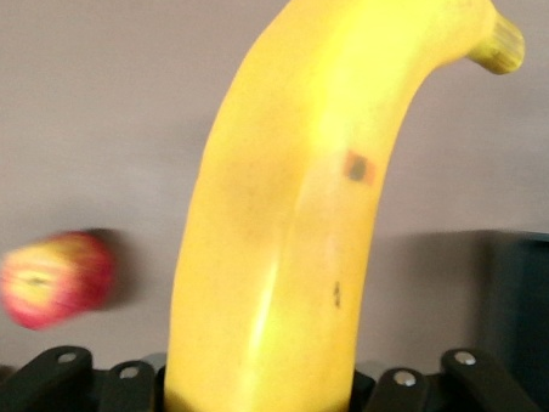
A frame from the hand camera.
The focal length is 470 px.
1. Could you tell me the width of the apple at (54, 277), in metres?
0.060 metres
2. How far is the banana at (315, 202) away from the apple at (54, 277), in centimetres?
30.6 centimetres
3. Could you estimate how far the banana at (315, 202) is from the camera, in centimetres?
9.6 centimetres
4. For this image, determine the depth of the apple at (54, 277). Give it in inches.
13.2 inches
